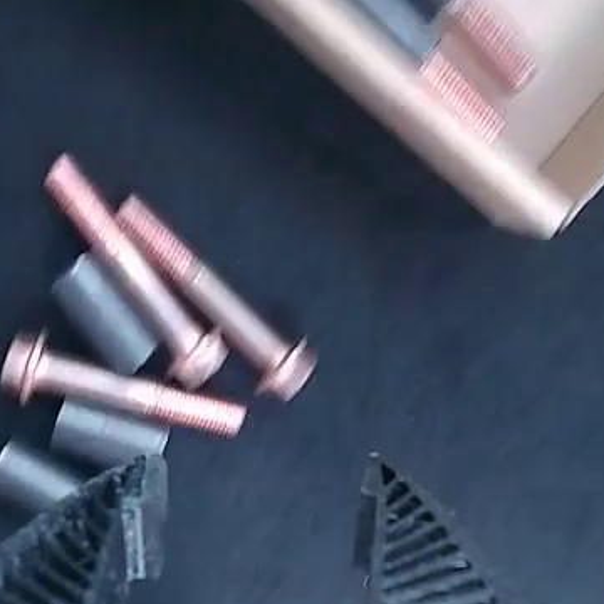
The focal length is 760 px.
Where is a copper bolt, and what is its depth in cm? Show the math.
Pixel: (197, 349)
Edge pixels: (62, 154), (209, 377)
Apparent size = √((209 - 62)² + (377 - 154)²) = 267 px
Physical size ≈ 8.3 cm
Depth = focal length × physical size / apparent size = 760 × 8.3 / 267 = 23.6 cm
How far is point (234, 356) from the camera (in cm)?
24.8
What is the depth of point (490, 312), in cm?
24.2
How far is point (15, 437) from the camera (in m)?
0.259
